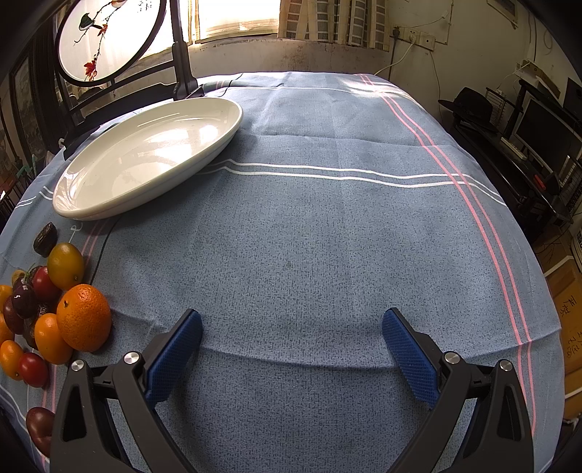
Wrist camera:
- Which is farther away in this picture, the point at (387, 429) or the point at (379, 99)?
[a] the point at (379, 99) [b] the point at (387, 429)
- [a]
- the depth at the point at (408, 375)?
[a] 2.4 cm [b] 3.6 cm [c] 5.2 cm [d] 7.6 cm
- [d]
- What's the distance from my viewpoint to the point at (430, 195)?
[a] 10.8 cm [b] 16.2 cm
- [b]
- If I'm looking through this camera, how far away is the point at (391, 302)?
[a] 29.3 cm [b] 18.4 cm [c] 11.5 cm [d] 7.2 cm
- [c]
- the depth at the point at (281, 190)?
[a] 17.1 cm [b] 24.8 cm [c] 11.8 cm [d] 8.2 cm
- [a]
